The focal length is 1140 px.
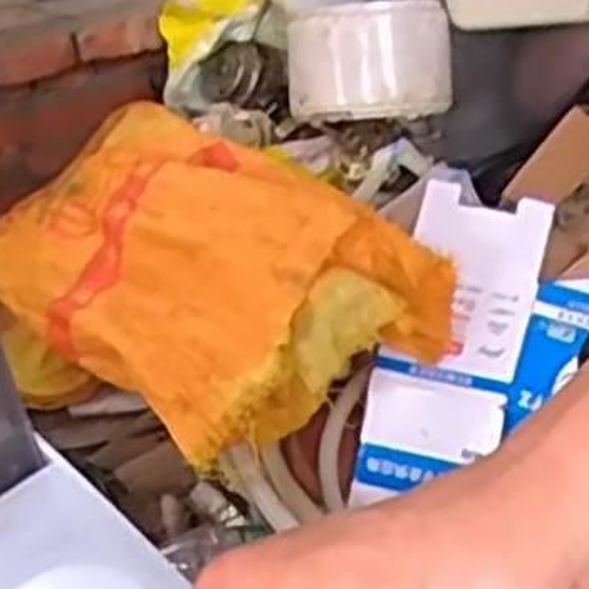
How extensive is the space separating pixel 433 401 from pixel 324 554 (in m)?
0.897

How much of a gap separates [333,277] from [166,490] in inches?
17.25

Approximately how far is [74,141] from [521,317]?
639 millimetres

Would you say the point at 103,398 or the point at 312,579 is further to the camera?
the point at 103,398

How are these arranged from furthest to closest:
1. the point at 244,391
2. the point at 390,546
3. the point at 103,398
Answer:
the point at 103,398 → the point at 244,391 → the point at 390,546

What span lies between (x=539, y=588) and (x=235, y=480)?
2.878ft

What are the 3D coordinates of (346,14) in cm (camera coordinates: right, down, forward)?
(5.5, -30.2, 124.2)

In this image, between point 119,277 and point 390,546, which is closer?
point 390,546

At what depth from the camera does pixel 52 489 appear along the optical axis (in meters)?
0.523

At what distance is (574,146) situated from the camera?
1.249 metres

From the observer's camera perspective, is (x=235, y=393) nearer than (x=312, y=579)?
No

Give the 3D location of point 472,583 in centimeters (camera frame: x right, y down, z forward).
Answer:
(4.1, 6.7, 26.8)

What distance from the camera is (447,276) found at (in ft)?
3.764

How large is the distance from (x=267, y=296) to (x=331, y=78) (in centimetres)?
29.0

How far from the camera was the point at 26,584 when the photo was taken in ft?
1.587

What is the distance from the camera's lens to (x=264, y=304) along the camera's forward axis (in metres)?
1.114

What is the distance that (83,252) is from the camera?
122.9cm

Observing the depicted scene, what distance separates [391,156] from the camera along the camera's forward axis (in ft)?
4.136

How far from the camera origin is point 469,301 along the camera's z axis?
119.2 centimetres

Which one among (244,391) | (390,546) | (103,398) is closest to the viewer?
(390,546)

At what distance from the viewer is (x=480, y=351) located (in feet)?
3.861

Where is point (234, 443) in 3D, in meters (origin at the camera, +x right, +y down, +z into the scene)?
(-0.060, 0.146, 1.116)

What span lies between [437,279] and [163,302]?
273 mm
